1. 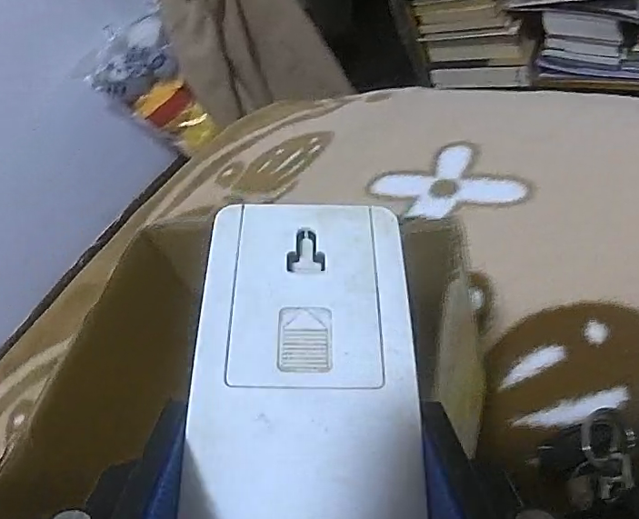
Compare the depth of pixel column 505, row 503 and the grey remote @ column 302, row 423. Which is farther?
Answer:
the grey remote @ column 302, row 423
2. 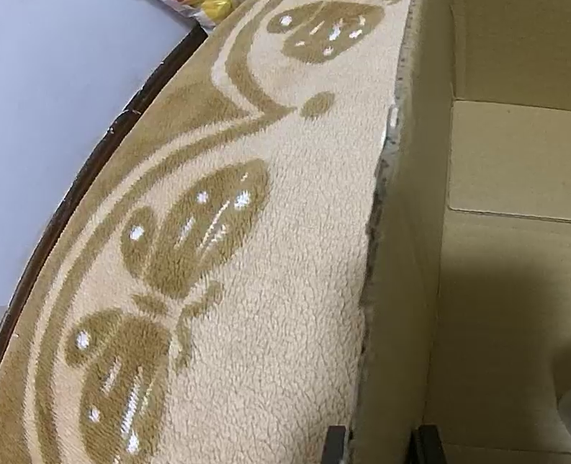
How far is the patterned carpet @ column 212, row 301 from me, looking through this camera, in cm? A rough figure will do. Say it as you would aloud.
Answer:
twenty-three centimetres
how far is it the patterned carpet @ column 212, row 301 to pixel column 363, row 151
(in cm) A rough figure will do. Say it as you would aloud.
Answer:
eleven centimetres
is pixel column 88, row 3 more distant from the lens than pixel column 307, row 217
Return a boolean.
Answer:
true
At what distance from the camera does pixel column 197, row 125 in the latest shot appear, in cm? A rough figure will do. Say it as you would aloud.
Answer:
thirty-two centimetres
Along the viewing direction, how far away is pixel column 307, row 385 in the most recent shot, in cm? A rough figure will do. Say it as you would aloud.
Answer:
eighteen centimetres
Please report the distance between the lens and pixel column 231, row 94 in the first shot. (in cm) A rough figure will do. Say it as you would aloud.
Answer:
one hundred twelve centimetres
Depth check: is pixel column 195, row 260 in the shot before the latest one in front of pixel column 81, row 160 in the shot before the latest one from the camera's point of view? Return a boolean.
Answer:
true
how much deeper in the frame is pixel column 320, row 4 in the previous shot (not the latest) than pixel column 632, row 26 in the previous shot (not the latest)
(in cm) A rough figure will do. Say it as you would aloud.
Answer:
twenty-five centimetres
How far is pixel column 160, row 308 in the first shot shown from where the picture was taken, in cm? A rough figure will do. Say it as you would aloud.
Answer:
twenty-five centimetres
